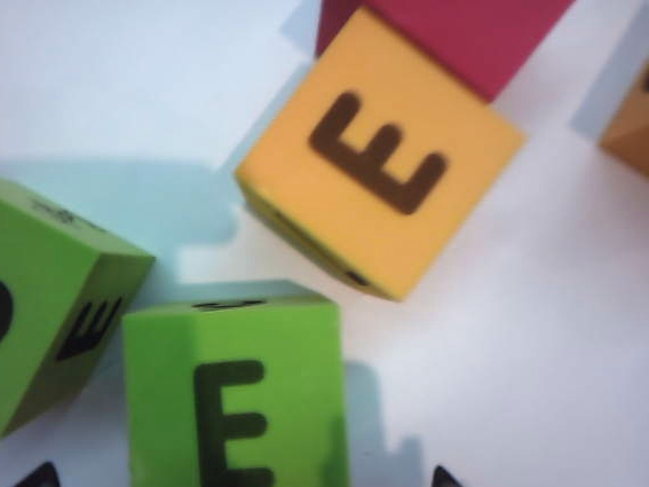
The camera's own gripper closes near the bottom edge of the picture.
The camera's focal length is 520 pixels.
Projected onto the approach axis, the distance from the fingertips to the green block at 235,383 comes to 3 cm.
